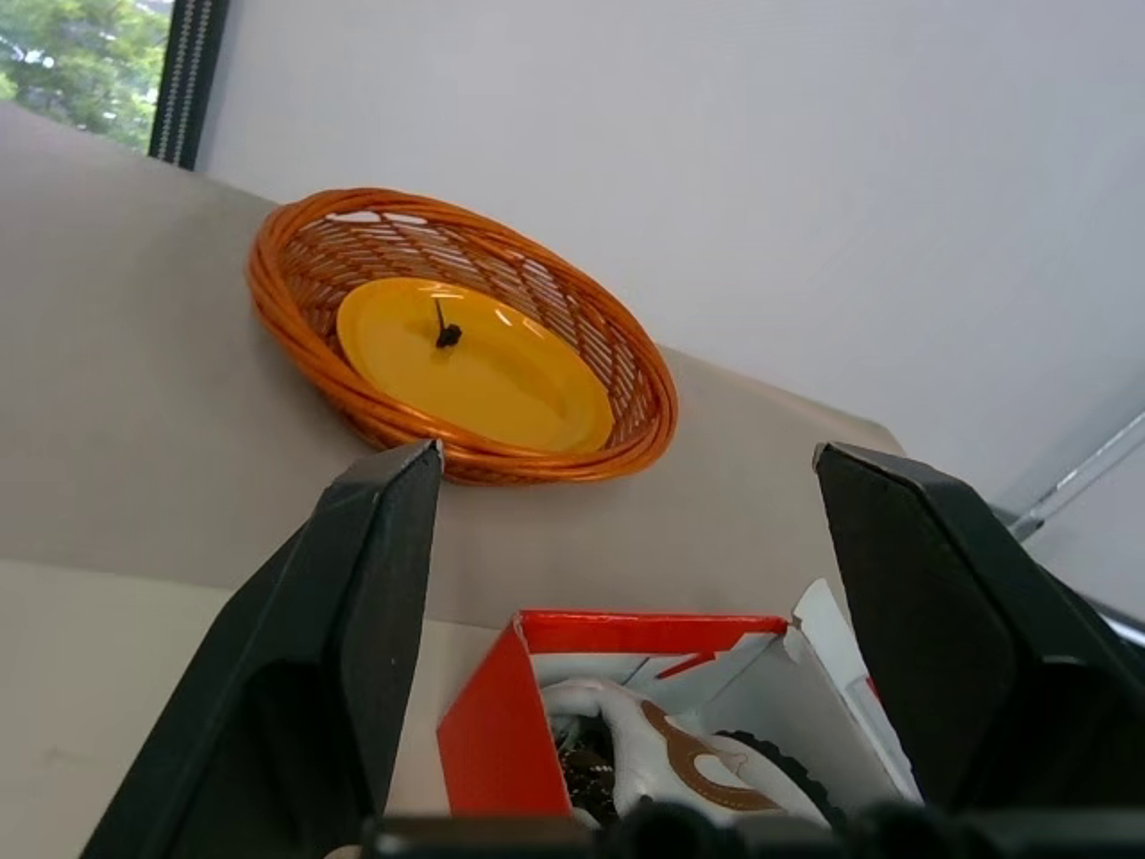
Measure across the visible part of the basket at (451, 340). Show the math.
Real size ≈ 26.4 cm
Endpoints: (252, 250), (669, 439)
Apparent size = √((669 − 252)² + (439 − 250)²) = 458 px
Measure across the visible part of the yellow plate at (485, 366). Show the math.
Real size ≈ 18.8 cm
Endpoints: (343, 306), (613, 420)
Apparent size = √((613 − 343)² + (420 − 306)²) = 293 px
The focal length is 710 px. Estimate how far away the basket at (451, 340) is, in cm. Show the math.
Distance from the camera = focal length × real size / apparent size = 710 × 26.4 / 458 = 40.9 cm
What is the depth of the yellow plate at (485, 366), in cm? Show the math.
Distance from the camera = focal length × real size / apparent size = 710 × 18.8 / 293 = 45.6 cm
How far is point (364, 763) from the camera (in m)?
0.067
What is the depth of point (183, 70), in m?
0.671
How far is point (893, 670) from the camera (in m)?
0.081
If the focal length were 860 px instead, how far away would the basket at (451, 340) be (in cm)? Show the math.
Distance from the camera = focal length × real size / apparent size = 860 × 26.4 / 458 = 49.6 cm
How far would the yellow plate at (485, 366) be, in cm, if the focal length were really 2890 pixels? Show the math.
Distance from the camera = focal length × real size / apparent size = 2890 × 18.8 / 293 = 185.4 cm
